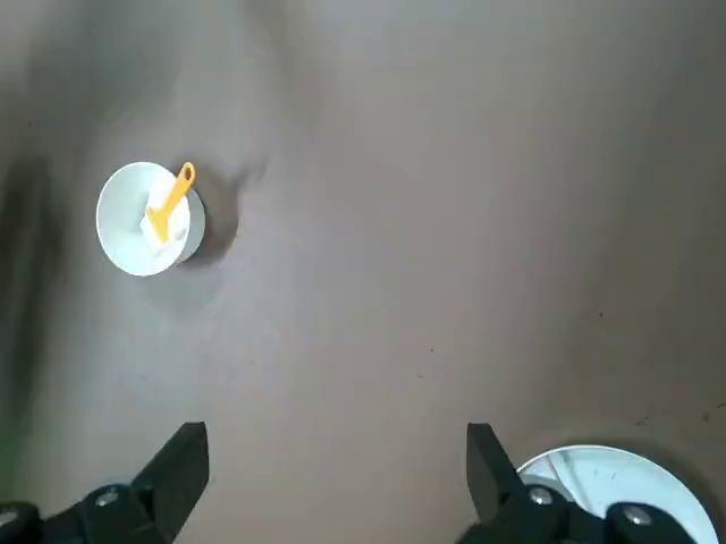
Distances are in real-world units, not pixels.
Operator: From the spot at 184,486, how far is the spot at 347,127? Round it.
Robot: about 38 cm
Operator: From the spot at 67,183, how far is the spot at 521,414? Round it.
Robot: about 58 cm
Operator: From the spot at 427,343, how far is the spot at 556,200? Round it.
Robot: about 18 cm
